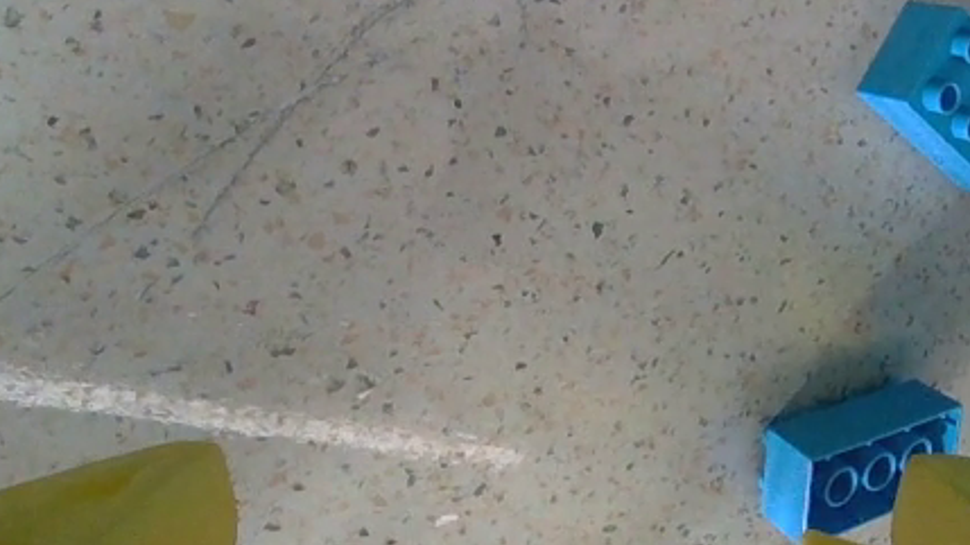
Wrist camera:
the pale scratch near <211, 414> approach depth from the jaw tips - 7.8 cm.
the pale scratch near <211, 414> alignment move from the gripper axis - 7.6 cm left, then 6.1 cm down.
